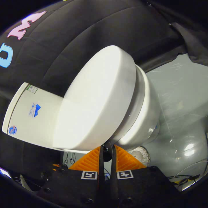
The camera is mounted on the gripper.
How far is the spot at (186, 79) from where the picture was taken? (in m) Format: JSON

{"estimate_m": 0.347}

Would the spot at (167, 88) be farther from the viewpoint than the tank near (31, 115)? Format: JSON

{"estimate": true}

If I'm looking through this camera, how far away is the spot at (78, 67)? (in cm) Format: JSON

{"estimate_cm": 63.0}

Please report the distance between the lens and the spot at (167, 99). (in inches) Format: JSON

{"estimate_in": 16.3}

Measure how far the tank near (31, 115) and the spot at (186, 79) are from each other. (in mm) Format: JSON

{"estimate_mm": 833}

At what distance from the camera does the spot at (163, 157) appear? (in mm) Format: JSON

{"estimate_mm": 288}

